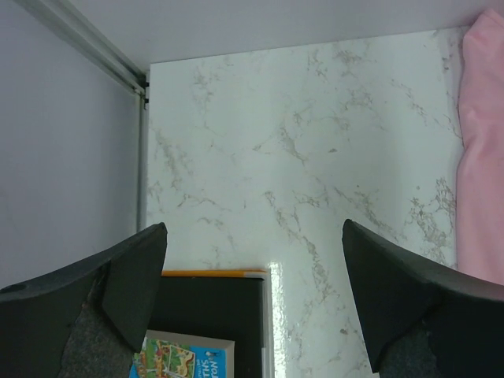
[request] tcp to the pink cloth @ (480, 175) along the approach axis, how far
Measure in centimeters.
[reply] 19.6
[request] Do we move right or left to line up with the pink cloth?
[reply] right
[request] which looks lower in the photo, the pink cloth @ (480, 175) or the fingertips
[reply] the fingertips
